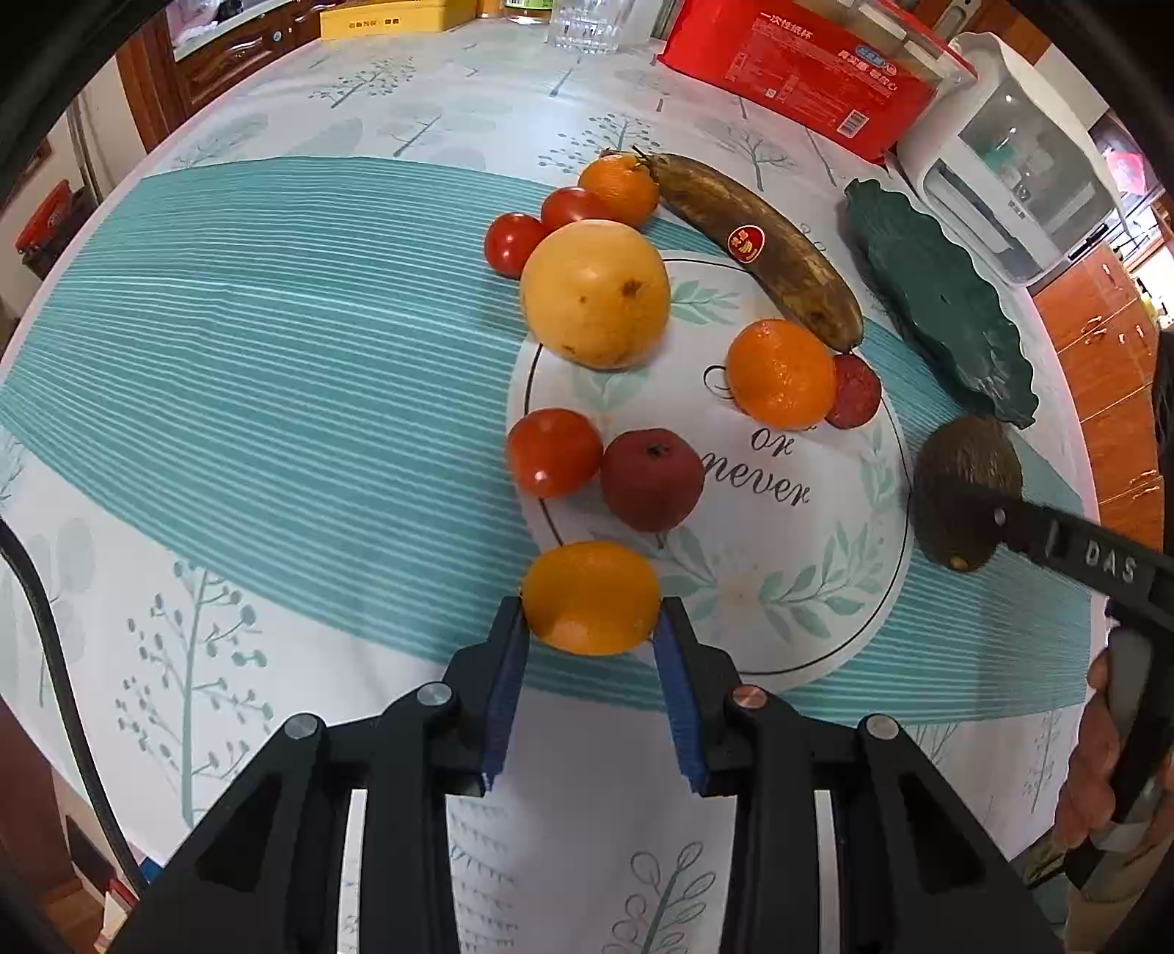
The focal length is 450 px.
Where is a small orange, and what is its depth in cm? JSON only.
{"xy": [591, 599], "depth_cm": 10.7}
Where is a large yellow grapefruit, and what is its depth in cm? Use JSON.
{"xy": [596, 293], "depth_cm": 12.9}
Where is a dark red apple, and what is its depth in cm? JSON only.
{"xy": [652, 481], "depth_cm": 13.2}
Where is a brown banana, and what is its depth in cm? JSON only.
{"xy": [763, 245], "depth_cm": 18.4}
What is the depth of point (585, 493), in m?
0.155
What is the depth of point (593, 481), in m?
0.157
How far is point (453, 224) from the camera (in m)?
0.180
